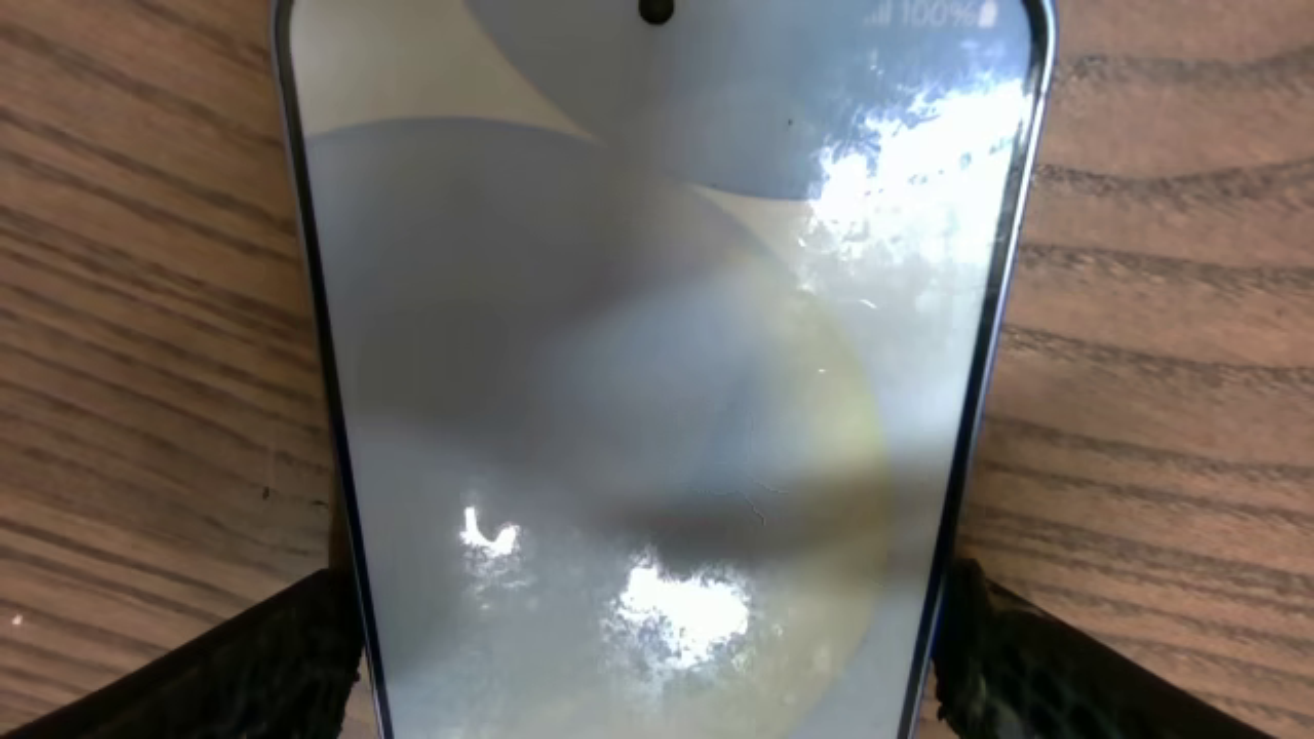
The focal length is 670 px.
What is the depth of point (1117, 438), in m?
0.087
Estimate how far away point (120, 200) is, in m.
0.079
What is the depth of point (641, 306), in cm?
7.6
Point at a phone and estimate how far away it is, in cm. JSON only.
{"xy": [660, 202], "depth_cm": 7.2}
